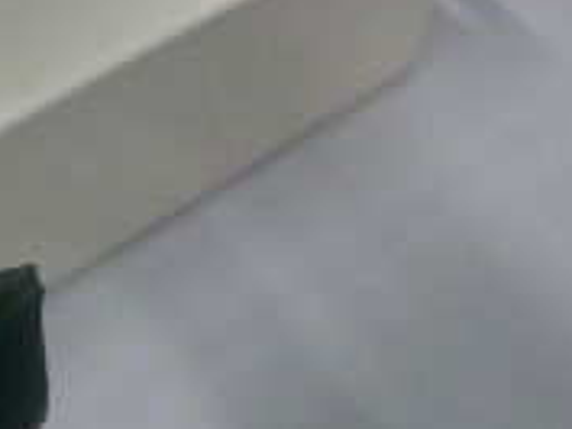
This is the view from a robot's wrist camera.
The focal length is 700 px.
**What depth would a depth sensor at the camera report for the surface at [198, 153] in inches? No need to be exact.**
10 inches.

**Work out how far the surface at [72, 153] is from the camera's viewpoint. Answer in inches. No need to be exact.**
8 inches.

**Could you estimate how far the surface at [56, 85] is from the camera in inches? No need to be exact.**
12 inches.

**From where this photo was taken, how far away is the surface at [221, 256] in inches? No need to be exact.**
11 inches.

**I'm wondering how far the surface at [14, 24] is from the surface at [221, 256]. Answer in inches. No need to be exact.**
5 inches.

